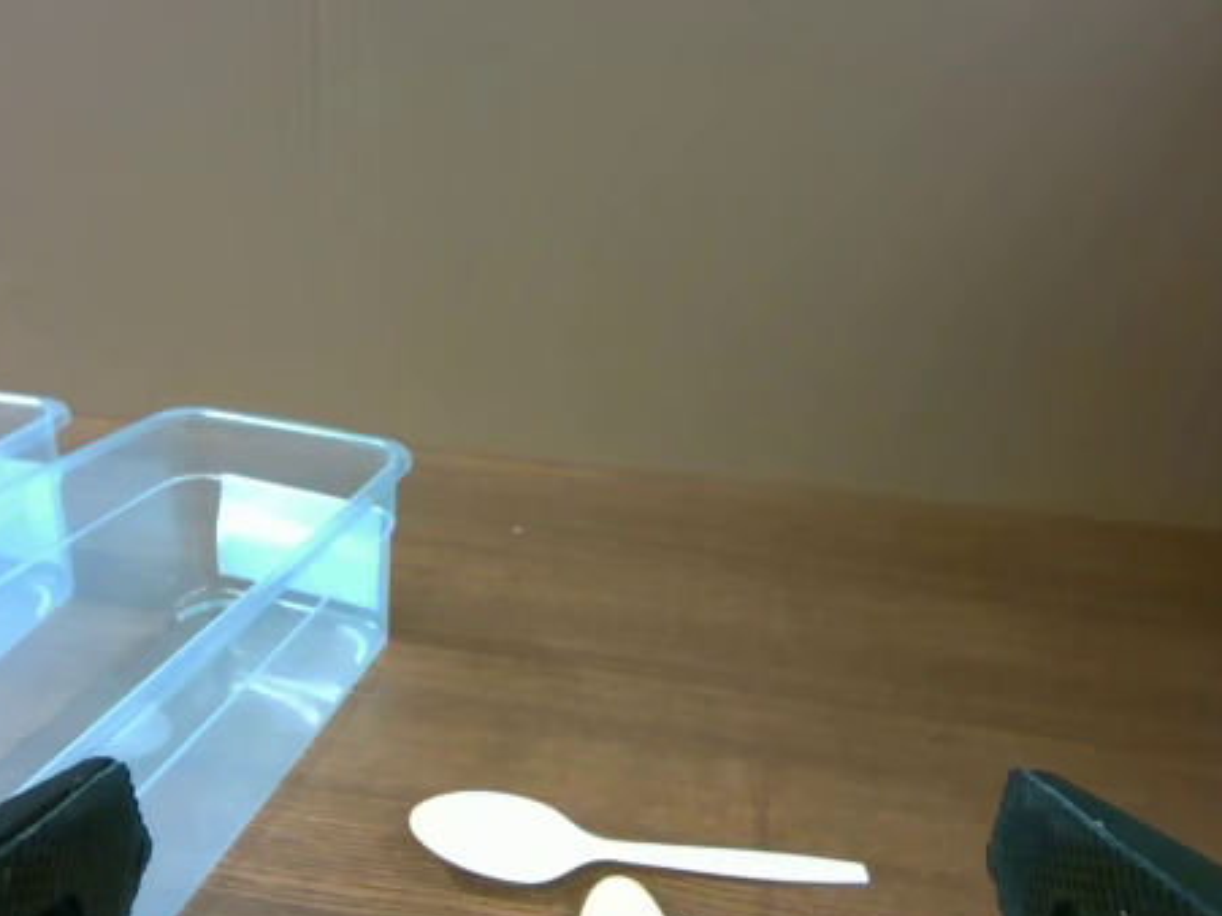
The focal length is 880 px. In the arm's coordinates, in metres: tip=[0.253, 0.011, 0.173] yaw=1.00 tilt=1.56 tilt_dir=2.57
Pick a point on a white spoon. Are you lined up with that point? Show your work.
White spoon: pixel (499, 836)
Where the gripper would land if lowered vertically: below the picture
Gap right in the picture: about -0.011 m
Gap up in the picture: about 0.157 m
Picture right, in the arm's axes = (cos(yaw), sin(yaw)) = (cos(1.00), sin(1.00)) = (0.540, 0.841)
Picture up, in the arm's axes = (-sin(yaw), cos(yaw)) = (-0.841, 0.540)
Move = gap right * picture right + gap up * picture up = -0.011 * (0.540, 0.841) + 0.157 * (-0.841, 0.540) = (-0.138, 0.076) m
Goal = tip + move = (0.253, 0.011) + (-0.138, 0.076) = (0.115, 0.087) m
Distance to move = sqrt((-0.138)^2 + 0.076^2) = 0.158 m
Lined up (within 0.02 m)? 0.158 >= 0.02, so no
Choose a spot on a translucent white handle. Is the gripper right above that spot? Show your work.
Translucent white handle: pixel (757, 865)
Where the gripper would land if lowered vertically: below the picture
Gap right in the picture: about 0.084 m
Gap up in the picture: about 0.161 m
Picture right, in the arm's axes = (cos(yaw), sin(yaw)) = (cos(1.00), sin(1.00)) = (0.540, 0.841)
Picture up, in the arm's axes = (-sin(yaw), cos(yaw)) = (-0.841, 0.540)
Move = gap right * picture right + gap up * picture up = 0.084 * (0.540, 0.841) + 0.161 * (-0.841, 0.540) = (-0.090, 0.158) m
Goal = tip + move = (0.253, 0.011) + (-0.090, 0.158) = (0.163, 0.169) m
Distance to move = sqrt((-0.090)^2 + 0.158^2) = 0.182 m
Lined up (within 0.02 m)? 0.182 >= 0.02, so no
